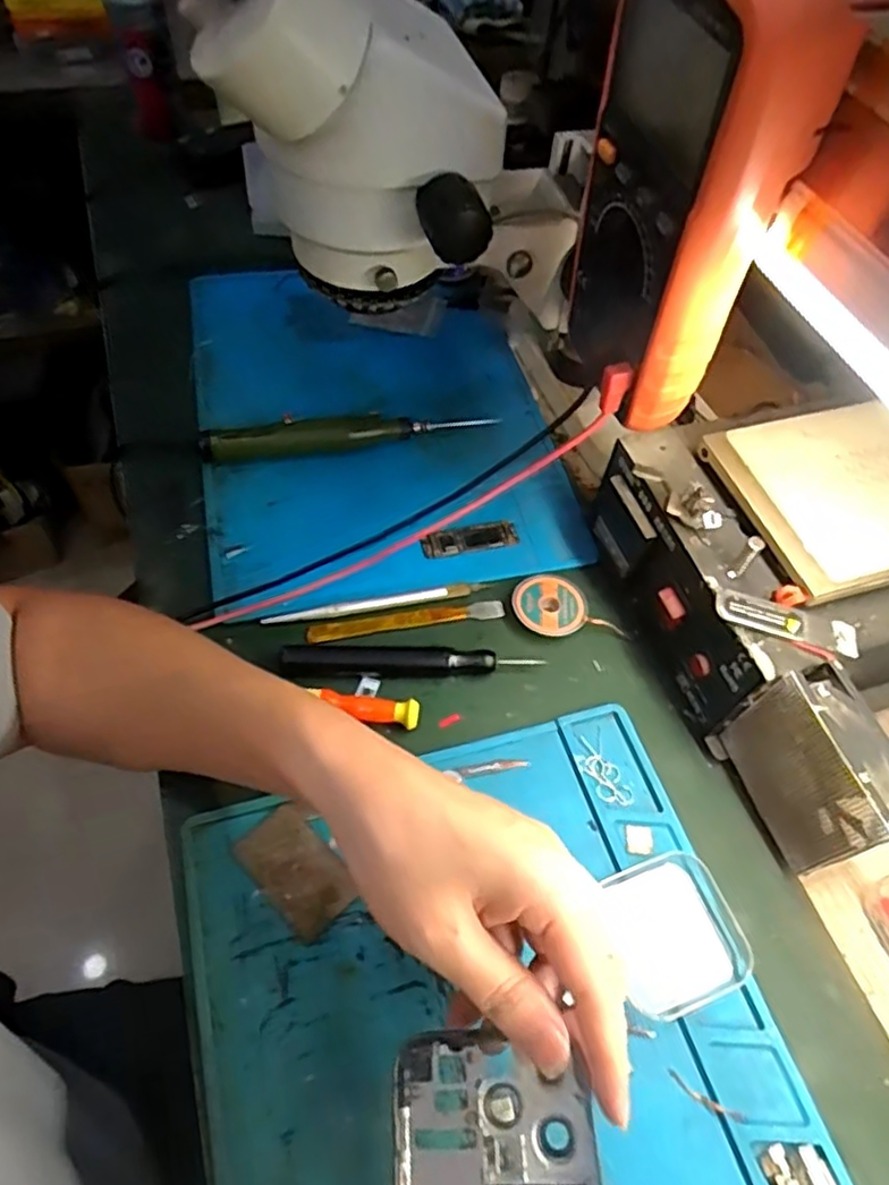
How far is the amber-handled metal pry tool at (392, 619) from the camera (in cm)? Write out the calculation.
Edges: (304, 634), (504, 607)
True span across the line of sight ≈ 12.5 cm
Apparent span = sqrt((504 - 304)^2 + (634 - 607)^2) = 202 px
Focal length ≈ 720 px
Distance = focal length * true span / apparent span = 720 * 12.5 / 202 = 44.6 cm
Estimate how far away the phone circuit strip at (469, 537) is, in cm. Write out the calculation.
Edges: (421, 547), (516, 531)
True span across the line of sight ≈ 6.5 cm
Apparent span = sqrt((516 - 421)^2 + (547 - 531)^2) = 96 px
Distance = focal length * true span / apparent span = 720 * 6.5 / 96 = 48.8 cm
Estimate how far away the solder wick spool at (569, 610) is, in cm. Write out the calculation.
Edges: (511, 594), (627, 637)
True span across the line of sight ≈ 7.8 cm
Apparent span = sqrt((627 - 511)^2 + (637 - 594)^2) = 124 px
Distance = focal length * true span / apparent span = 720 * 7.8 / 124 = 45.3 cm
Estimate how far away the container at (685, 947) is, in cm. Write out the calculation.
Edges: (637, 864), (702, 1007)
True span across the line of sight ≈ 7.5 cm
Apparent span = sqrt((702 - 637)^2 + (1007 - 864)^2) = 157 px
Distance = focal length * true span / apparent span = 720 * 7.5 / 157 = 34.4 cm
